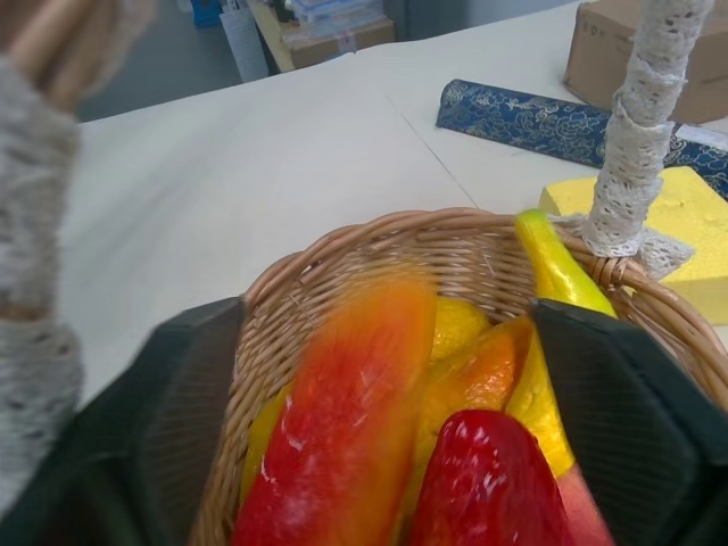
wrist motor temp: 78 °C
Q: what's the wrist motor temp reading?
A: The wrist motor is reading 78 °C.
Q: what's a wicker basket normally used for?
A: holding and carrying things
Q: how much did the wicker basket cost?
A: can't tell from the photo
Q: the depth at the banana @ (546, 267)? Answer in millimetres. Roughly is fine.
A: 169
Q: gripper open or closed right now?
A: open, fingers apart
Q: Let me check the distance from the spot at pixel (292, 52) to the banana @ (546, 267). Answer in millimetres. Roughly is fine.
A: 1066
